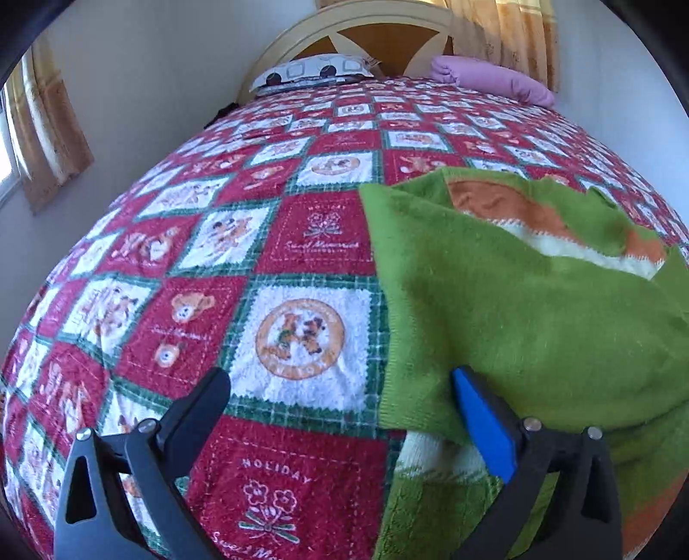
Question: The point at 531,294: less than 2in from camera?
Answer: No

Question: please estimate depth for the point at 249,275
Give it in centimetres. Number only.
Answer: 17.3

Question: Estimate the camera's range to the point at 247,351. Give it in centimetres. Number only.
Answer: 13.6

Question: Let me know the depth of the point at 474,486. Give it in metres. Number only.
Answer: 0.072

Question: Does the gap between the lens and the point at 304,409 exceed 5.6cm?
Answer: Yes

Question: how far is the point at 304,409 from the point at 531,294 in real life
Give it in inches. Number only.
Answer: 5.2

